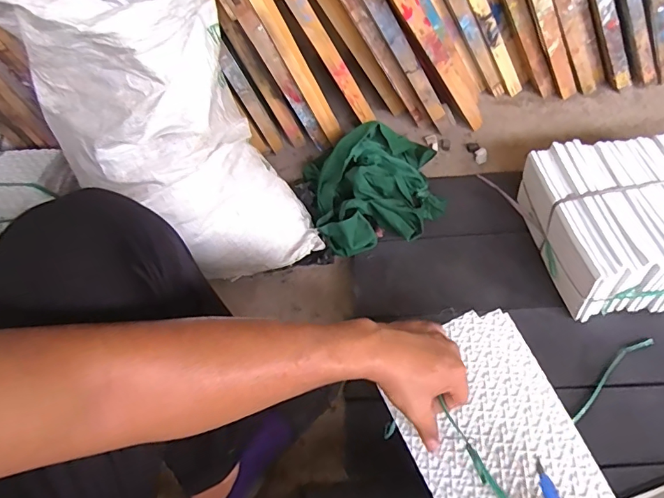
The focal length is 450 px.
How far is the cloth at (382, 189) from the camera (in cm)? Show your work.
Edges: (308, 188), (436, 152)
Real size ≈ 28.3 cm
Size in pixels = √((436 − 308)² + (188 − 152)²) = 133 px
Distance = focal length × real size ÷ size in pixels = 450 × 28.3 ÷ 133 = 95.8 cm
